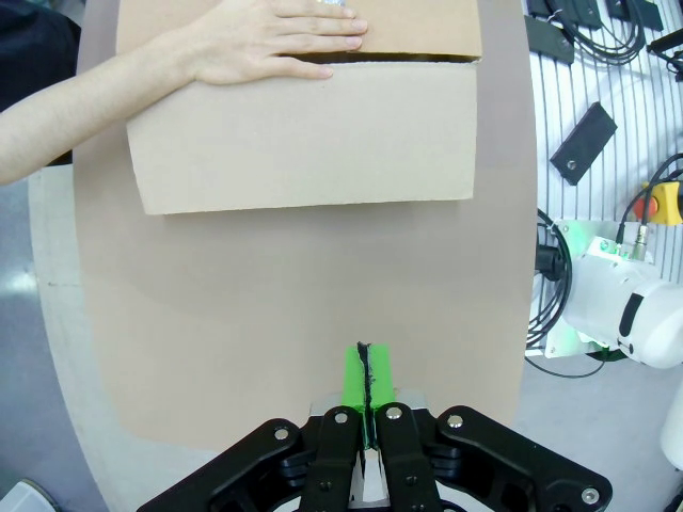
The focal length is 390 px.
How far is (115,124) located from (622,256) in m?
0.752

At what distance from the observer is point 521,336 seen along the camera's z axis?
17.57 inches

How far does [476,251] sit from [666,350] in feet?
0.920

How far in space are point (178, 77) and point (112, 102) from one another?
63 mm

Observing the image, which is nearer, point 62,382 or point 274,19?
point 274,19

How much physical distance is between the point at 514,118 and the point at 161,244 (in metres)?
0.449

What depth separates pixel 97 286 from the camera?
0.453 meters

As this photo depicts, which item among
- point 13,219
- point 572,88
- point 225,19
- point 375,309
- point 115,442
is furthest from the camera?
point 115,442

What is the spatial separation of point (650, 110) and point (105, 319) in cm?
97.7

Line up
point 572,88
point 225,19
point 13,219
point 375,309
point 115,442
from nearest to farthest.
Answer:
point 225,19, point 375,309, point 572,88, point 13,219, point 115,442

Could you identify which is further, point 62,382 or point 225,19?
point 62,382

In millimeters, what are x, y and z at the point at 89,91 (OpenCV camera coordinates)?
(-216, -147, 263)

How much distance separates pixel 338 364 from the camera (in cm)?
46.1

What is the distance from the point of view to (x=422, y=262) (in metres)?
0.433

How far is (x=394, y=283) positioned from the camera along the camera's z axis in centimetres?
43.9

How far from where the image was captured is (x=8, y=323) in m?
1.462

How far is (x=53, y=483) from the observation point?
166.3 centimetres

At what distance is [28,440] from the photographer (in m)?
1.609

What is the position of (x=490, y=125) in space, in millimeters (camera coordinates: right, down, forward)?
(175, -154, 401)

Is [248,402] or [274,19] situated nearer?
[274,19]

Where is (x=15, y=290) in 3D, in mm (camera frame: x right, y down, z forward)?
(-1593, 152, 1424)

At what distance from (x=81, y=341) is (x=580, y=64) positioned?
1953mm

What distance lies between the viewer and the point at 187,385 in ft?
1.560
